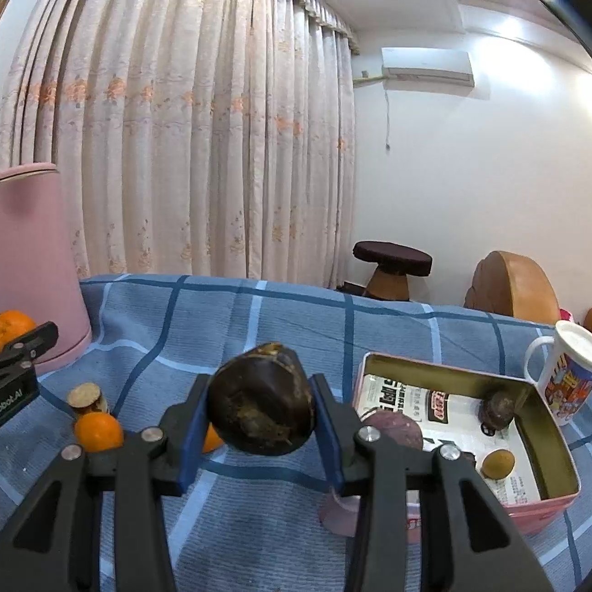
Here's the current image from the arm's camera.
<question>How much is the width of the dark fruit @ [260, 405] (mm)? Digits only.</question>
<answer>40</answer>
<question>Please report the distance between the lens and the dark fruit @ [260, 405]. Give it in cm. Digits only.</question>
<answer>9</answer>
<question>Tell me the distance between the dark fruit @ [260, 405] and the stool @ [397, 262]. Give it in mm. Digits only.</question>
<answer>1950</answer>
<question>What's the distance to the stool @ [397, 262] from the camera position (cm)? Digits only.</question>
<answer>175</answer>
